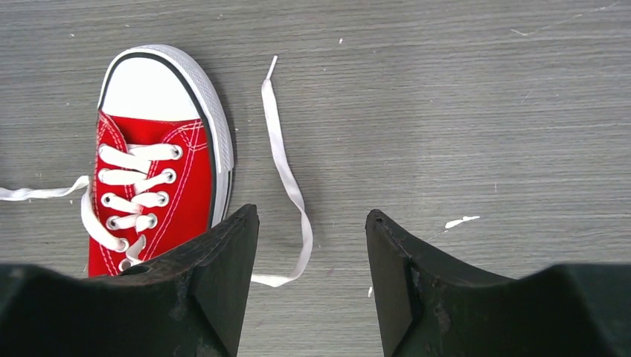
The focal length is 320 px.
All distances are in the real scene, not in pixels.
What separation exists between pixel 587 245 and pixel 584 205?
31 mm

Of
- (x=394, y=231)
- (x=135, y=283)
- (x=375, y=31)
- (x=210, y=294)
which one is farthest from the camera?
(x=375, y=31)

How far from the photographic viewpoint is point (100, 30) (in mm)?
248

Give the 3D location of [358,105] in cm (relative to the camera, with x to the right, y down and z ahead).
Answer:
(3.1, -5.7, 24.5)

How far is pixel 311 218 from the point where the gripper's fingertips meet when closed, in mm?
104

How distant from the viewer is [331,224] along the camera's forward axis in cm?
25.2

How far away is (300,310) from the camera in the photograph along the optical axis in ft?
0.849

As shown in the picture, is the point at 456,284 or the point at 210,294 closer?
the point at 456,284

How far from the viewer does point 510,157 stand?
243 millimetres

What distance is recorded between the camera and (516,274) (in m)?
0.249

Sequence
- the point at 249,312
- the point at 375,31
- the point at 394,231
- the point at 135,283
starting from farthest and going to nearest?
the point at 249,312
the point at 375,31
the point at 394,231
the point at 135,283

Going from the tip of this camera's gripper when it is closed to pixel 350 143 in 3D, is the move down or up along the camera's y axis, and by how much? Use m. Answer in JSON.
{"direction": "up", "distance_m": 0.044}

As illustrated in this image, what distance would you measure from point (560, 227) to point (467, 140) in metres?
0.099

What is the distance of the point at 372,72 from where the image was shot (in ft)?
0.795

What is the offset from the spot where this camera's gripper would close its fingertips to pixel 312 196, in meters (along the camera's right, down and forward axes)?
(-0.001, -0.004, 0.102)

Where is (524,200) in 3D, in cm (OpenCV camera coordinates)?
(15.9, 1.6, 24.5)

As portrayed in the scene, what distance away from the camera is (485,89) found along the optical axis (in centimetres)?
24.0

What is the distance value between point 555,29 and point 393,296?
25.1 cm

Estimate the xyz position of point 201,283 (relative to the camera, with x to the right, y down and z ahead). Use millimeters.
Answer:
(-28, 25, 78)

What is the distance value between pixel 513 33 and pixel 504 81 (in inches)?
1.39

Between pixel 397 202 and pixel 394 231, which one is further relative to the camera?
pixel 397 202

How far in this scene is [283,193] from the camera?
0.252 m

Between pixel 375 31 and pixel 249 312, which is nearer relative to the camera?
pixel 375 31

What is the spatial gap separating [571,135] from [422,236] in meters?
0.135

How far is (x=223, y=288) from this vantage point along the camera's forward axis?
0.097 metres

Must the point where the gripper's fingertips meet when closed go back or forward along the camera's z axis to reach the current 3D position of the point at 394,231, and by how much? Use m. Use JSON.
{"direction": "back", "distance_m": 0.037}

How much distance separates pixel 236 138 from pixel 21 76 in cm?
17.9
